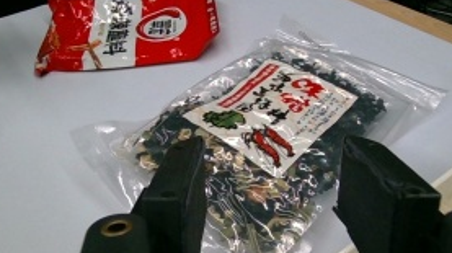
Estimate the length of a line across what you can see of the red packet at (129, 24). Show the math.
Physical size ≈ 19.9 cm
Endpoints: (46, 37), (216, 12)
Apparent size = sqrt((216 - 46)^2 + (37 - 12)^2) = 172 px
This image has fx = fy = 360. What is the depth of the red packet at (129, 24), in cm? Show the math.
Distance from the camera = focal length * physical size / apparent size = 360 * 19.9 / 172 = 41.7 cm
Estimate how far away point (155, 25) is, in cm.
44.9
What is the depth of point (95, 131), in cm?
29.9
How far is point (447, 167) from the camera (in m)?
0.280
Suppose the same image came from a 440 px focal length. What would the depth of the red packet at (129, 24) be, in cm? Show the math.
Distance from the camera = focal length * physical size / apparent size = 440 * 19.9 / 172 = 50.9 cm
